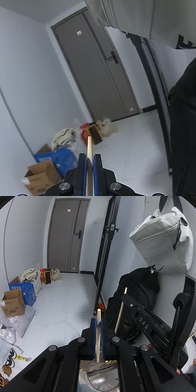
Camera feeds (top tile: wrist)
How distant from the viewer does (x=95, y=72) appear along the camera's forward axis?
7.294 feet

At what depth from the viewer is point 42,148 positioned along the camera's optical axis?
1.227 m

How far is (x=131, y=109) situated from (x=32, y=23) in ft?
6.915

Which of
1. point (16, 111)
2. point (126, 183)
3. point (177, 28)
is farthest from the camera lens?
point (16, 111)

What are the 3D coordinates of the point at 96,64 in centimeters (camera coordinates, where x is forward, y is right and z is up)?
(217.8, -1.4, 53.8)

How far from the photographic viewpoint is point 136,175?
0.921m

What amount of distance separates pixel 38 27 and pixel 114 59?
1337 millimetres

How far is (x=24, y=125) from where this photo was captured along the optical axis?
115.3 centimetres

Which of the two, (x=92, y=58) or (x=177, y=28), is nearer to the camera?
(x=177, y=28)

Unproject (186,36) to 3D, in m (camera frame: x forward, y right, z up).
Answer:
(0.141, 0.112, 0.083)

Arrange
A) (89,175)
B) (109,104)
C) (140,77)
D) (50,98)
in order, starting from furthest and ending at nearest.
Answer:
(109,104) → (140,77) → (50,98) → (89,175)

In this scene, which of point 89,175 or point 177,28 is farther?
point 177,28

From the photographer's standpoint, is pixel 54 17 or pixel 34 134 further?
pixel 54 17

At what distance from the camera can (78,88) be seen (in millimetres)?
2319

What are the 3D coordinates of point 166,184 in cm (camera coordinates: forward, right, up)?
(70.9, 46.4, -54.2)

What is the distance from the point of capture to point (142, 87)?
2071mm

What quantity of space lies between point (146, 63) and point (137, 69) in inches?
56.72

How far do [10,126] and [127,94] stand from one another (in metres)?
1.697

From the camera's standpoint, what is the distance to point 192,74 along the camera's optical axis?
0.234 metres

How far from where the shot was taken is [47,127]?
4.709ft

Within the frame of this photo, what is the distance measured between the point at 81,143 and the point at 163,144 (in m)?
0.836

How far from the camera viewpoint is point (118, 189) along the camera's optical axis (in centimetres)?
6.9

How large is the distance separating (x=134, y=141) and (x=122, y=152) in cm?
20.8
